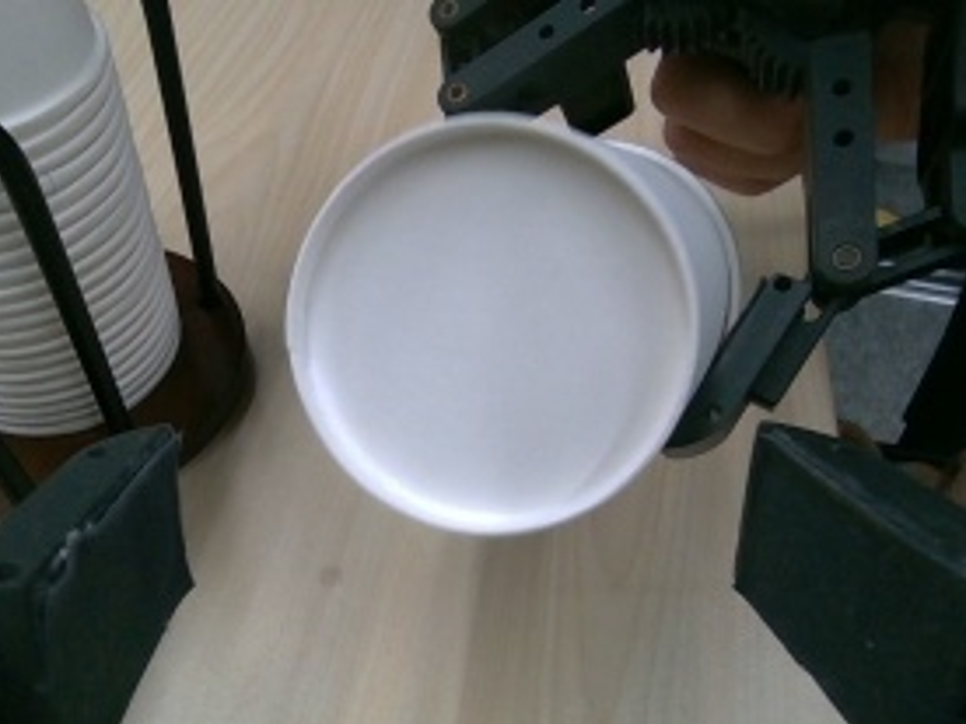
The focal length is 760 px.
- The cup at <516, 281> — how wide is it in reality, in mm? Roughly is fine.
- 53 millimetres.
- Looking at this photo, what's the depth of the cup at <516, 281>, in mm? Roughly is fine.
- 98 millimetres.
